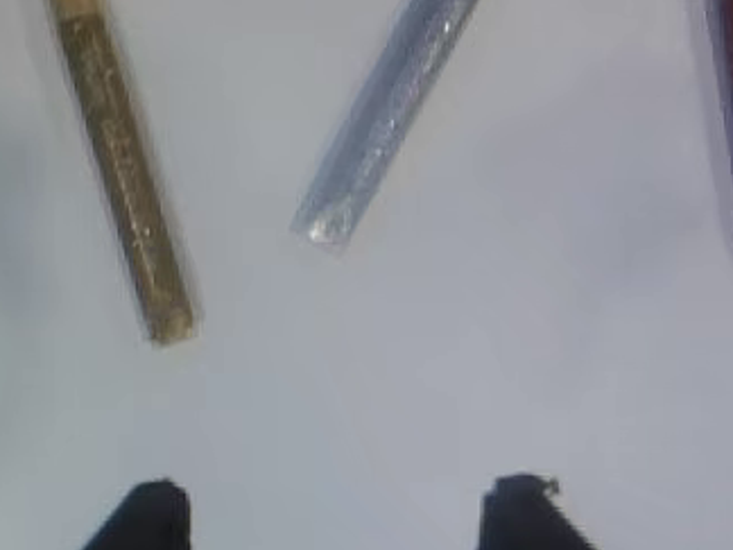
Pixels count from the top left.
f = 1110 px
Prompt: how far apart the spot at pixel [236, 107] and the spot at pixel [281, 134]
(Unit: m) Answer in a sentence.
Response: In the real scene, the spot at pixel [236, 107] and the spot at pixel [281, 134] are separated by 0.016 m, point to point.

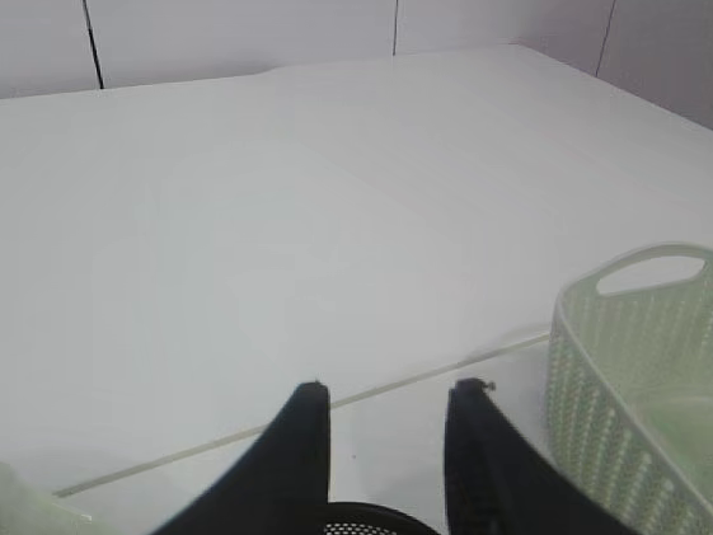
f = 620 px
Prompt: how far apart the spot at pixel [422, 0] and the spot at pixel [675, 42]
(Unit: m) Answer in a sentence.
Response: In the real scene, the spot at pixel [422, 0] and the spot at pixel [675, 42] are separated by 0.514 m, point to point.

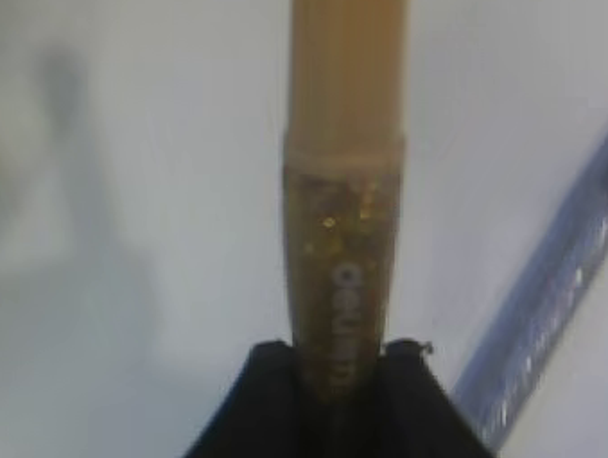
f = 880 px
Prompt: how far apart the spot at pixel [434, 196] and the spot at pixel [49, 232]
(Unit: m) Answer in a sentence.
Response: In the real scene, the spot at pixel [434, 196] and the spot at pixel [49, 232] are separated by 0.116 m, point to point.

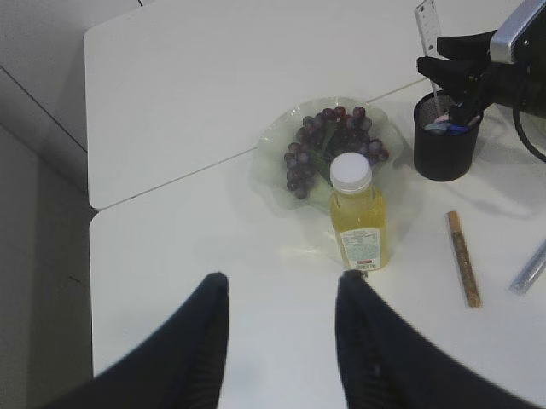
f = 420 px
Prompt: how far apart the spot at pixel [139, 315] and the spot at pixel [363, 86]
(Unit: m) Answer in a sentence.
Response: In the real scene, the spot at pixel [139, 315] and the spot at pixel [363, 86] are separated by 0.528 m, point to point.

